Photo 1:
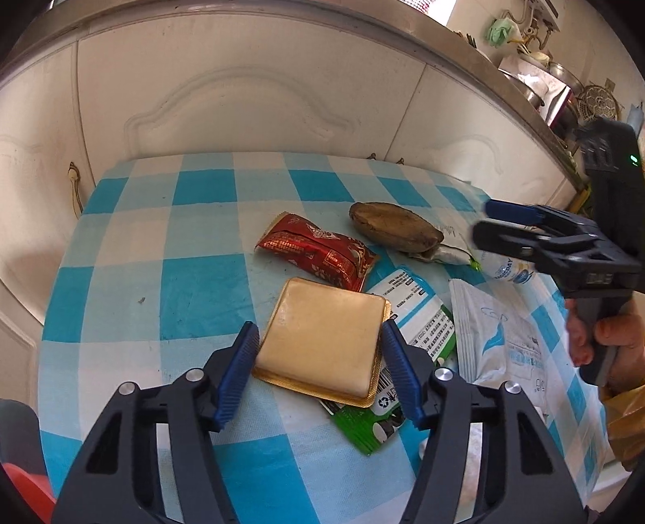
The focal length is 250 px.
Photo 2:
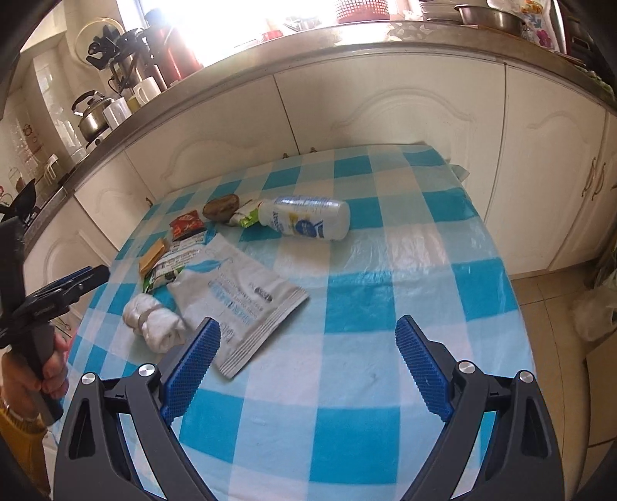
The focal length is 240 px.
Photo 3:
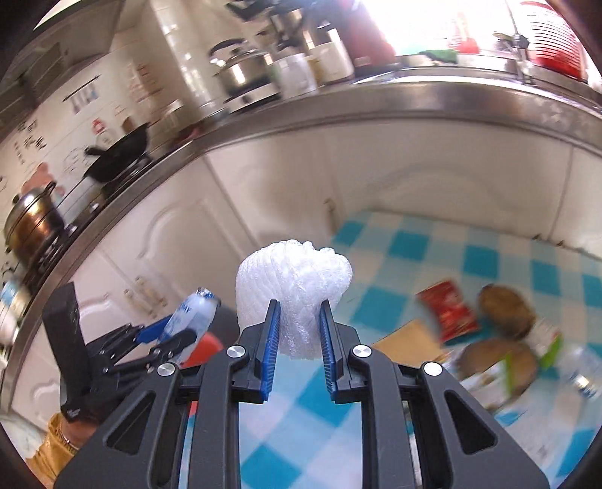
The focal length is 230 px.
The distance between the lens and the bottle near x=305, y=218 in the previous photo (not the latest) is 22 cm.
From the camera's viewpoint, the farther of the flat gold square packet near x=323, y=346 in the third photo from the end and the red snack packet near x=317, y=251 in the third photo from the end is the red snack packet.
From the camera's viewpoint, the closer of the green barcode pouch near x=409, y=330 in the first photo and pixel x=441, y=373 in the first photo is pixel x=441, y=373 in the first photo.
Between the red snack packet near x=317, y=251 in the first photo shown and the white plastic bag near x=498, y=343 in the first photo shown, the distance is 14 cm.
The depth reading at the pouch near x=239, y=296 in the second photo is 20 cm.
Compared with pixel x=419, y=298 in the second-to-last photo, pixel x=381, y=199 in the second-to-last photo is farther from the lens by 9 cm.
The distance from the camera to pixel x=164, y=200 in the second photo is 46 cm.
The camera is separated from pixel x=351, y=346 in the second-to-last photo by 16 cm.
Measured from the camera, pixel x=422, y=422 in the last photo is 5 cm away.
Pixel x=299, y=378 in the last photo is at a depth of 22 cm.
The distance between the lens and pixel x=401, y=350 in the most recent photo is 19 cm.
